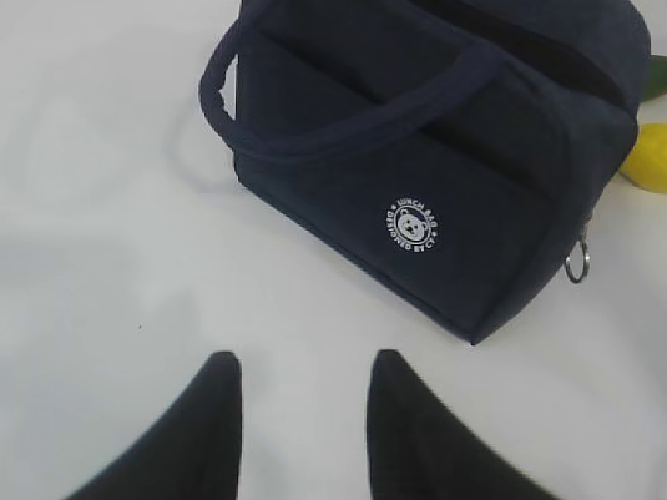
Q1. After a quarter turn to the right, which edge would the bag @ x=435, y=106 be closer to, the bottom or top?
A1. bottom

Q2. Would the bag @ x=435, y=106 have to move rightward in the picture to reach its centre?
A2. no

